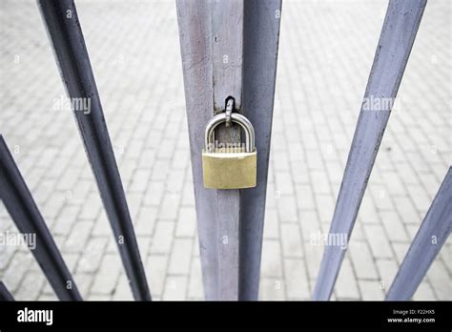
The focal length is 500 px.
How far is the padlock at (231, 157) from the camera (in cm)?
36.6
